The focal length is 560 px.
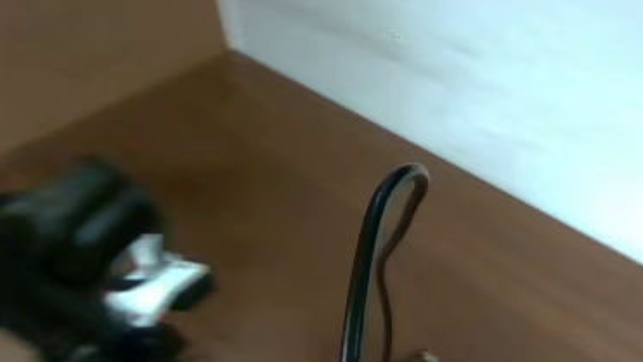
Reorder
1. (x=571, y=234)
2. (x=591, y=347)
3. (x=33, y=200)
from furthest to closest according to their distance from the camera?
(x=571, y=234) → (x=591, y=347) → (x=33, y=200)

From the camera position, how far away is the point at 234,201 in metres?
0.748

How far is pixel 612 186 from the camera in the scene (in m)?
0.594

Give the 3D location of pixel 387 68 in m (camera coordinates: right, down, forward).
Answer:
(0.093, -0.156, 0.781)

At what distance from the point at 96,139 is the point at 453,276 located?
585mm

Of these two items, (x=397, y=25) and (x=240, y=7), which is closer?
(x=397, y=25)

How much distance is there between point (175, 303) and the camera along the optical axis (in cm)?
46.1

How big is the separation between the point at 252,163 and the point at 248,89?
0.205 m

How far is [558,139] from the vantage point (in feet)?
2.026

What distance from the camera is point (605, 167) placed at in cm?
58.9

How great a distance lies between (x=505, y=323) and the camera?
569mm

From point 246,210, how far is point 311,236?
9.9 centimetres

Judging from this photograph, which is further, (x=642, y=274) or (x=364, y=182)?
(x=364, y=182)

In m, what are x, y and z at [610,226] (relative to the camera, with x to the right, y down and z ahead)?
(0.331, 0.051, 0.621)

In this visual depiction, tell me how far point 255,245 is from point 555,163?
36.8cm

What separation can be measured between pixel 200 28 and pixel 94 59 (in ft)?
0.633

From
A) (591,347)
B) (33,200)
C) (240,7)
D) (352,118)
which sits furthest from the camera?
(240,7)

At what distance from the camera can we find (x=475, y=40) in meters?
0.642

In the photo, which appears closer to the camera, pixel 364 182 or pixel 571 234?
pixel 571 234

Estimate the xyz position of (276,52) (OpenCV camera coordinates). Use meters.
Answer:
(-0.075, -0.220, 0.978)

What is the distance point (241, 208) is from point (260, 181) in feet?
0.190

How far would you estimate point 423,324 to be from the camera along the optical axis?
22.72 inches

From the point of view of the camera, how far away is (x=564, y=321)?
0.565 meters
